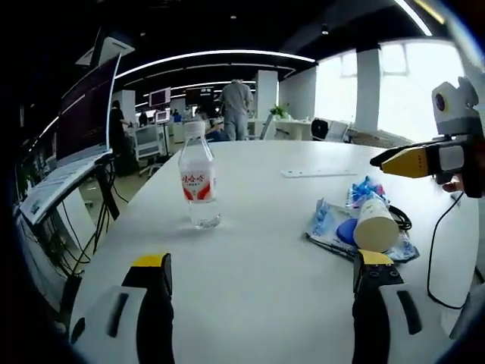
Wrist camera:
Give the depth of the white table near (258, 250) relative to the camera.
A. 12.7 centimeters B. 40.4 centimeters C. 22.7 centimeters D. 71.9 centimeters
C.
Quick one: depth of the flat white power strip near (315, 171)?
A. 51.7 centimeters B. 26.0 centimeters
A.
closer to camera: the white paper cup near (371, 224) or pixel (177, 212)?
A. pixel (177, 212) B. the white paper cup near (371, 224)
B.
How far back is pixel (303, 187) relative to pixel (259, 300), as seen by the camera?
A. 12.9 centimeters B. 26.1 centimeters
B.
